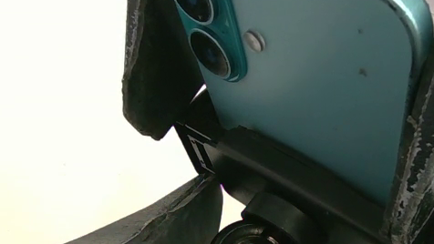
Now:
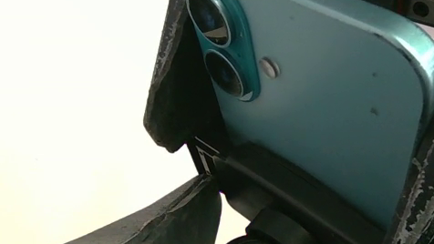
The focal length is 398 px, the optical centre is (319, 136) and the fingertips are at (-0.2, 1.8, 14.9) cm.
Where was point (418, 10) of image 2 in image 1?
out of view
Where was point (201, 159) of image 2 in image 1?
[194, 150]
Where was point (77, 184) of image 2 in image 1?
[97, 187]
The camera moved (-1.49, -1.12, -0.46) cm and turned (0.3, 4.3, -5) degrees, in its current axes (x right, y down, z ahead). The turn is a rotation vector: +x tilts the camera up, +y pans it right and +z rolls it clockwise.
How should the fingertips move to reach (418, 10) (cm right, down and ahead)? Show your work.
Same point in image 1: out of view, so can't triangulate
Depth ≈ 14.3 cm
Right of the camera = (x − centre x) × depth / focal length = (418 − 319) × 14.3 / 398 = 3.6 cm
Down from the camera = (y − centre y) × depth / focal length = (10 − 136) × 14.3 / 398 = -4.5 cm
From the fingertips = (right, down, depth) − fingertips = (3.6, -4.5, 14.3) − (-0.2, 1.8, 14.9) = (3.8, -6.3, -0.6) cm
Would the fingertips close on that exact spot? no
